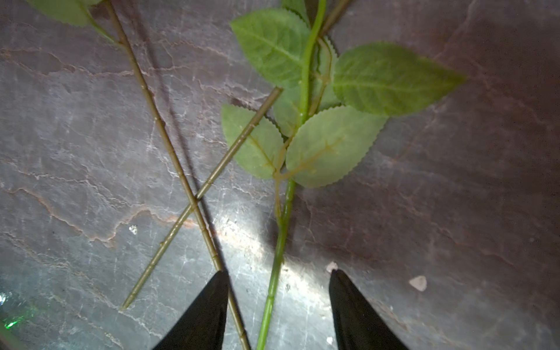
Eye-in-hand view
The distance from the camera to pixel (x=150, y=286) is 14.6 cm.
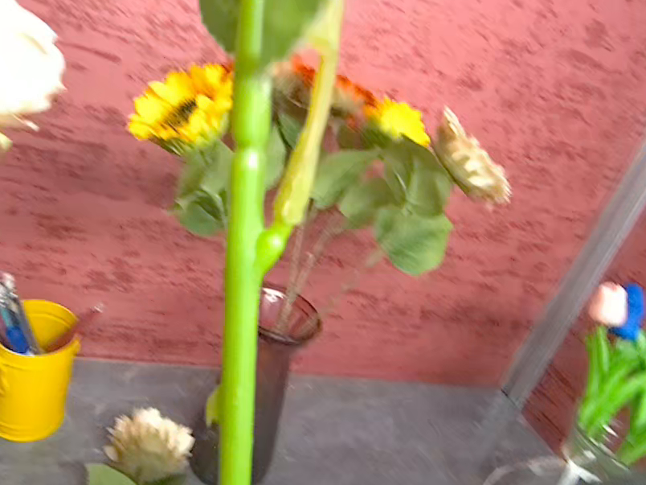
The distance from the camera to pixel (x=276, y=482) is 66.2 cm.
